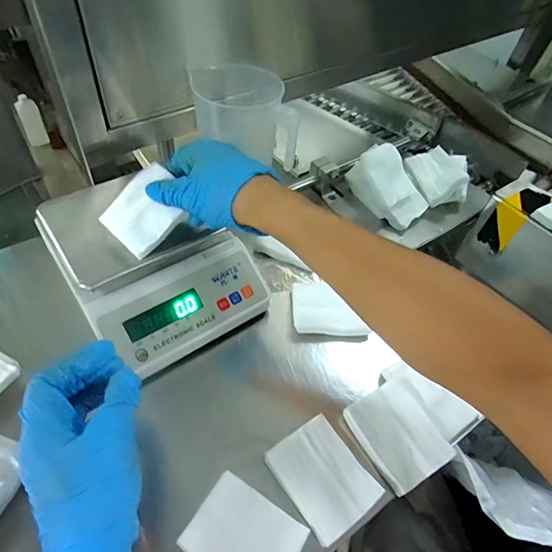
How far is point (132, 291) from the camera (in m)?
0.454
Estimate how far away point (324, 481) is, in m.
0.380
